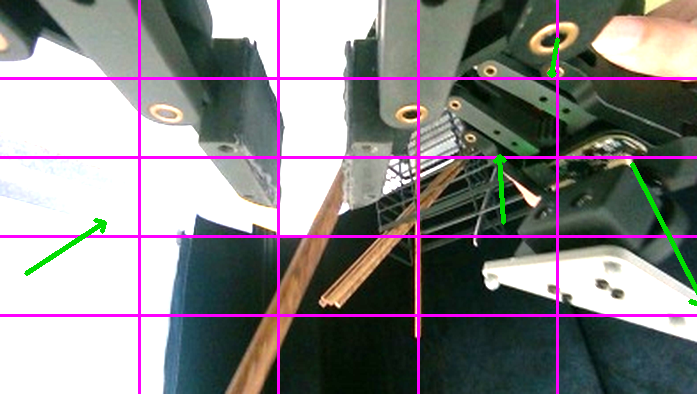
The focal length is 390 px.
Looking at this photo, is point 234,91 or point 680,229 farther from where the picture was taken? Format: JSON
{"estimate": "point 680,229"}
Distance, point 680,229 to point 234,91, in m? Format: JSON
{"estimate_m": 0.15}
